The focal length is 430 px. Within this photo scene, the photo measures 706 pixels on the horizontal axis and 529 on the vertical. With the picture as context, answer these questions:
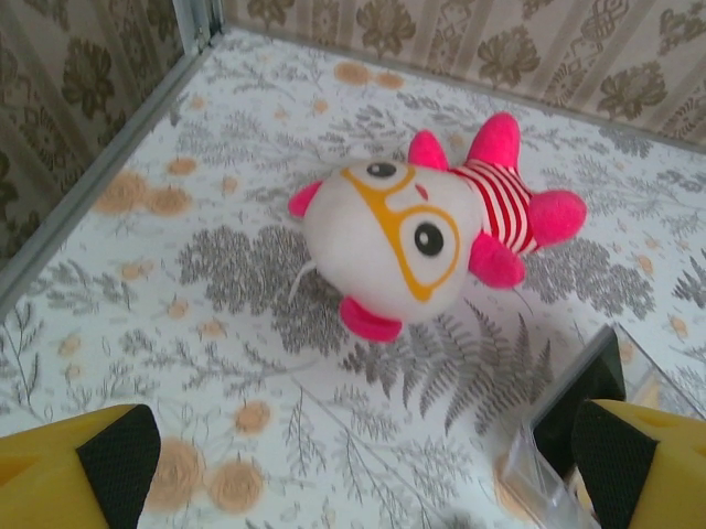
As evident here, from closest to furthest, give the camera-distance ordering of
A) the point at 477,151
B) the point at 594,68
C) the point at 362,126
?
the point at 477,151 < the point at 362,126 < the point at 594,68

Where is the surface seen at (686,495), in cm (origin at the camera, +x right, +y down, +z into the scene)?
(4.9, 3.4, 6.3)

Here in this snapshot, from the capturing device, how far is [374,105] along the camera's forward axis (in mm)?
439

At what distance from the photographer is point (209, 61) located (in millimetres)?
446

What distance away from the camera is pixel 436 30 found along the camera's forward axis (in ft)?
1.528

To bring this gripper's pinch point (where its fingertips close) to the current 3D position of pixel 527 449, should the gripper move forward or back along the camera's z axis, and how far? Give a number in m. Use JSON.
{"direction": "forward", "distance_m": 0.128}

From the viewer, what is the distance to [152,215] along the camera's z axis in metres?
0.338

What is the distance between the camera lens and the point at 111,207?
33.8 centimetres

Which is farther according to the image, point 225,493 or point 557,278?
point 557,278

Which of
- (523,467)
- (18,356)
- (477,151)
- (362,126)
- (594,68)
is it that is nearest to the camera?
(523,467)

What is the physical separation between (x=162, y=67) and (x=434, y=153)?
0.354m

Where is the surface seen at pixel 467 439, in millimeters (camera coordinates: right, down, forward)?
(72, 113, 278)

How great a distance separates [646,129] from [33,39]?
60.1 cm

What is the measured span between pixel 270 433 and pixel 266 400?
0.021 m

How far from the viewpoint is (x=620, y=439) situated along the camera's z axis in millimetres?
78

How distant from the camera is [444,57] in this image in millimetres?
488

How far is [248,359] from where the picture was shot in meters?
0.288

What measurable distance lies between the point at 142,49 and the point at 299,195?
0.936 ft

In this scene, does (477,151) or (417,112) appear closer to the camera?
(477,151)

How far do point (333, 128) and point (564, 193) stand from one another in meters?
0.219

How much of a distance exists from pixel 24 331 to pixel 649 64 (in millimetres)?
596

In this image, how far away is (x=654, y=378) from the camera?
24.4 cm

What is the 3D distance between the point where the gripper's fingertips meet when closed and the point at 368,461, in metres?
0.191

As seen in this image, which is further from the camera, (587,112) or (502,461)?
(587,112)

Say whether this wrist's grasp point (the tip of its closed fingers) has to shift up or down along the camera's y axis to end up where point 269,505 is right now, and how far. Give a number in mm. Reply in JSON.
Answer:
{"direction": "down", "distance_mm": 104}

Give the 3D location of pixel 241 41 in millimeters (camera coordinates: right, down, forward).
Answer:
(-128, -247, 470)

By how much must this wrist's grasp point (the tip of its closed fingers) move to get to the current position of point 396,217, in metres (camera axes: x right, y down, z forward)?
(0.022, -0.063, 0.164)
